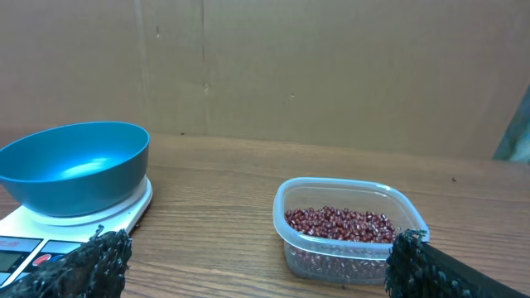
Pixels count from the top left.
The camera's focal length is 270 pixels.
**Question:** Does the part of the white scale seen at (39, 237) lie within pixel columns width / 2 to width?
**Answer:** No

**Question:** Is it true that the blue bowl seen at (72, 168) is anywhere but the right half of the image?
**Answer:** Yes

